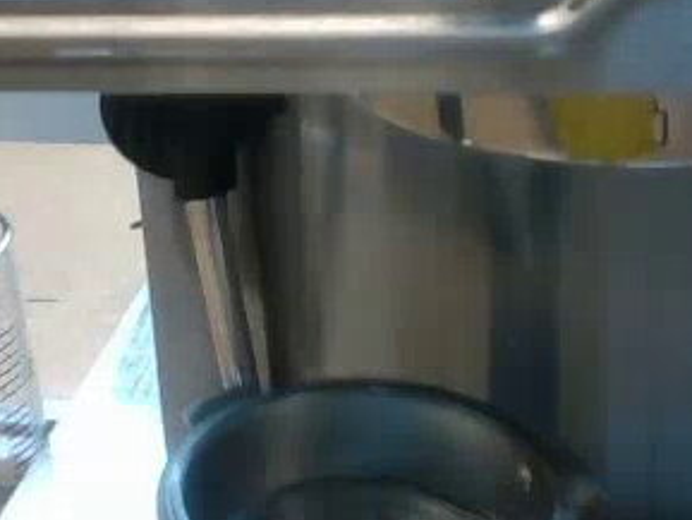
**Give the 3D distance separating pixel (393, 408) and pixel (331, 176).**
approx. 6.4 cm

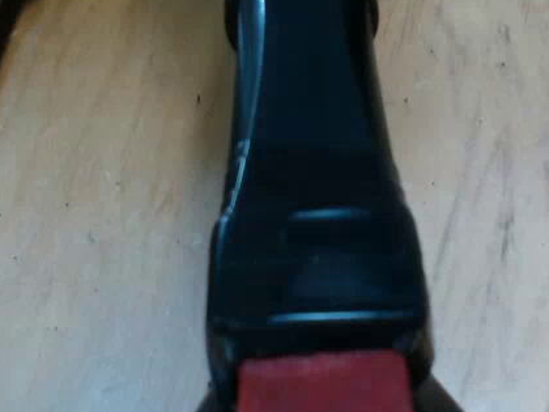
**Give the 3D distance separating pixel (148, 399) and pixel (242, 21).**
approx. 14.2 cm

